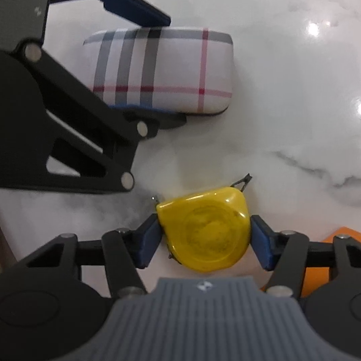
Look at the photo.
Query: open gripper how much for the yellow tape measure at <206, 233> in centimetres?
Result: About 4.5 centimetres
